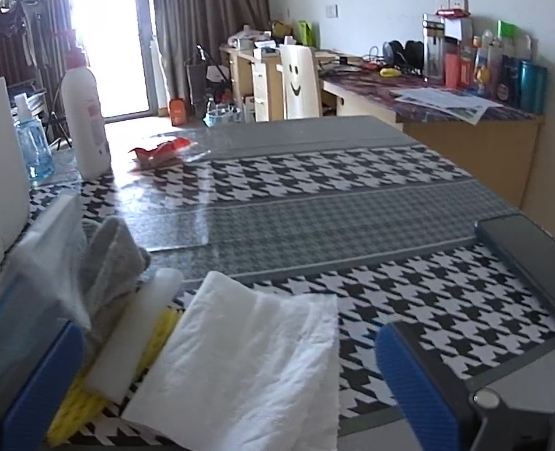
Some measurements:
The z-distance from the camera to point column 103, row 3 is 294 cm.
The range from the camera to point column 291, row 11 is 270 cm.
Of point column 351, row 314 and point column 436, row 0, the lower depth value goes to point column 351, row 314.
